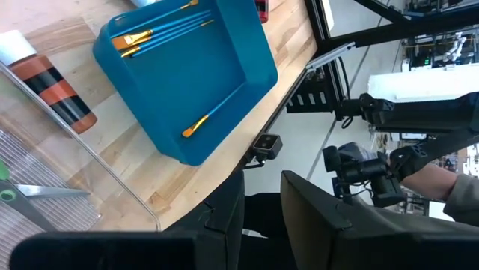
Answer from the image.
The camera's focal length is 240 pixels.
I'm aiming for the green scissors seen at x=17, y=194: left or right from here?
left
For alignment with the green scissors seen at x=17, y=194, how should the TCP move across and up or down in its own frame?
left 22.1 cm and down 7.2 cm
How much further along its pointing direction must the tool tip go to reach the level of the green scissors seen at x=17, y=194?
9.7 cm
